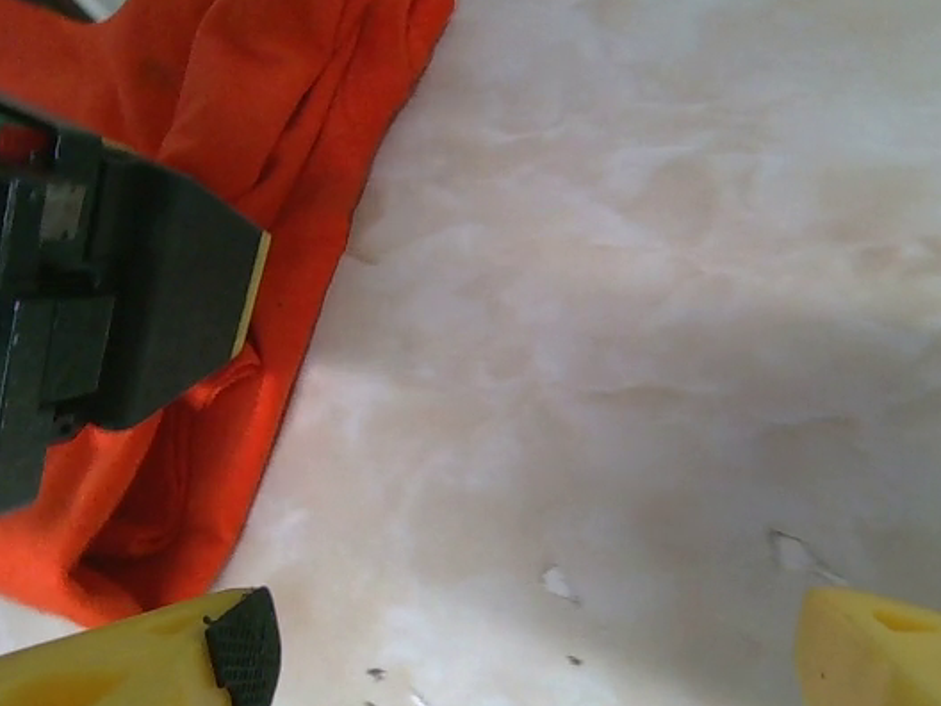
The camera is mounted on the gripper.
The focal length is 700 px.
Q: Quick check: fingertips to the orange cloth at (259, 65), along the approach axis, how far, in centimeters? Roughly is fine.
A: Roughly 14 centimeters ahead of the tips.
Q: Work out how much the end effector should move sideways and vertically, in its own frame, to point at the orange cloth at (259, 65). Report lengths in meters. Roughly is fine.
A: Move the gripper 0.08 meters left and 0.06 meters up.
